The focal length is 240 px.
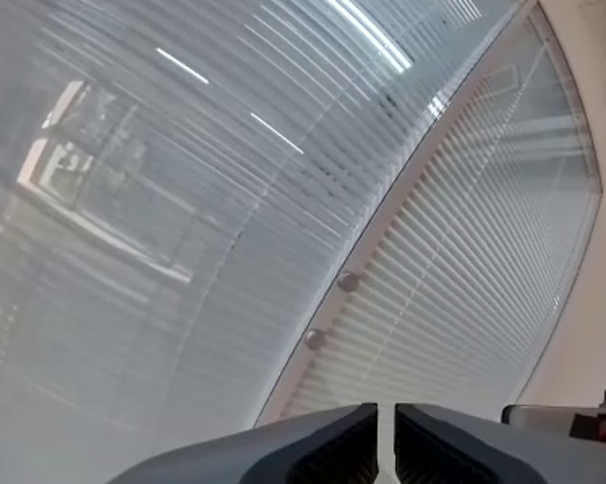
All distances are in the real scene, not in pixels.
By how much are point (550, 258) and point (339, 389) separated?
2.999 feet

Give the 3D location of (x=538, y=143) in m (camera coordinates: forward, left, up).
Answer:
(0.535, -0.705, 0.364)

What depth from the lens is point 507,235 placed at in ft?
1.745

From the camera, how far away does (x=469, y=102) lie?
1.469 feet

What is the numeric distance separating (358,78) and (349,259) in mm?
303

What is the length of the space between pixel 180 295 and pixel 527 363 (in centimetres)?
125.5

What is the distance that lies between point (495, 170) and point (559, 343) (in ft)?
3.255

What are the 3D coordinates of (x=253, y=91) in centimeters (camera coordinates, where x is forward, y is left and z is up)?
(34.6, 7.9, 21.2)

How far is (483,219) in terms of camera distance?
1.630 ft

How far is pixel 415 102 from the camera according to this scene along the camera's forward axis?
405mm

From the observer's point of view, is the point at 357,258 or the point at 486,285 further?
the point at 486,285

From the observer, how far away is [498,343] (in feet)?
1.896

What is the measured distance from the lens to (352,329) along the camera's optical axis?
43.3 cm

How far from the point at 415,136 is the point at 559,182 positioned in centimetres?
75.1

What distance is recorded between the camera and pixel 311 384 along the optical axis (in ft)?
1.376

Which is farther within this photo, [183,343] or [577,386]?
[577,386]

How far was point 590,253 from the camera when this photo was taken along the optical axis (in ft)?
2.336

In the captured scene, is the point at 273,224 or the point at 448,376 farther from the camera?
the point at 448,376

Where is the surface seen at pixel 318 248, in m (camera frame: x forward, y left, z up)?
(0.391, -0.023, -0.010)

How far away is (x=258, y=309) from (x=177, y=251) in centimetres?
14.0

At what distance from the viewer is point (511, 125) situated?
493 millimetres
